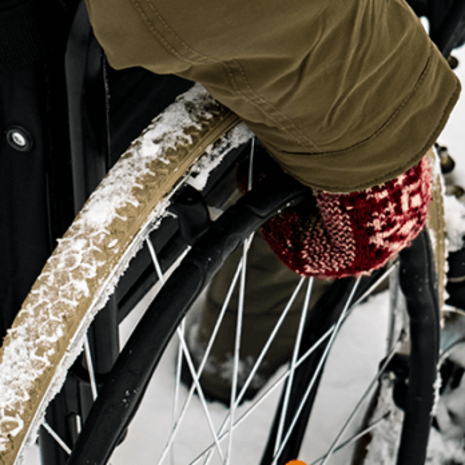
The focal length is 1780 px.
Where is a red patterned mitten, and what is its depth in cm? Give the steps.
Position in the image: (354, 227)
Endpoints: (278, 255), (430, 195)
Size in the image = sqrt((430 - 278)^2 + (255 - 195)^2) = 163 px
Actual size ≈ 9.8 cm
Distance from the camera = focal length * actual size / size in the image = 1780 * 9.8 / 163 = 107.0 cm
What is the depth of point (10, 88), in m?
0.98
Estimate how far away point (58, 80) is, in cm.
98.1
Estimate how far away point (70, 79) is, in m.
0.97
